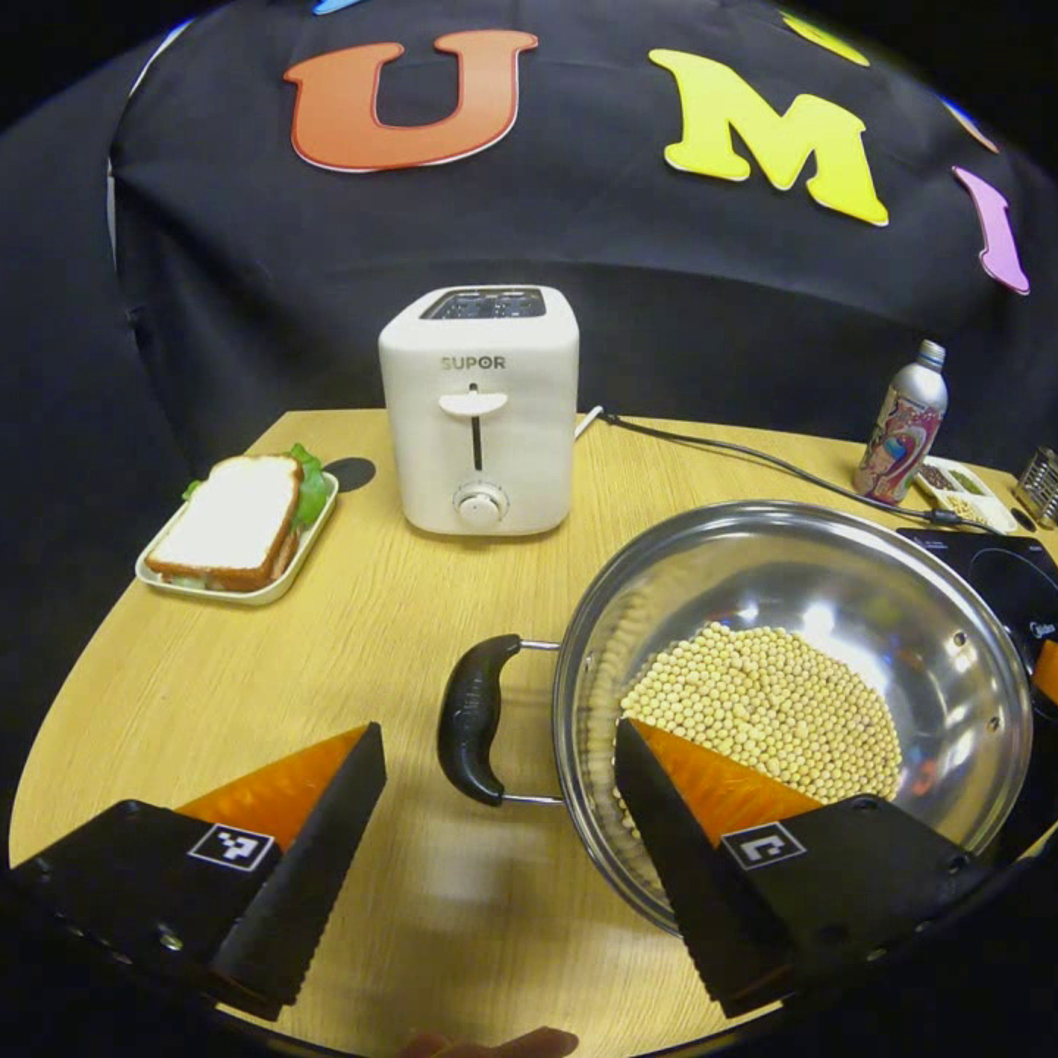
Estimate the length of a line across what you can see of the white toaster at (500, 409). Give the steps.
Real size ~ 10.8 cm
Edges: (387, 409), (575, 409)
Size in the image = 575 - 387 = 188 px
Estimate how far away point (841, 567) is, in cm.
22.5
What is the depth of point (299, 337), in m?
0.479
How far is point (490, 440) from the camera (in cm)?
26.1
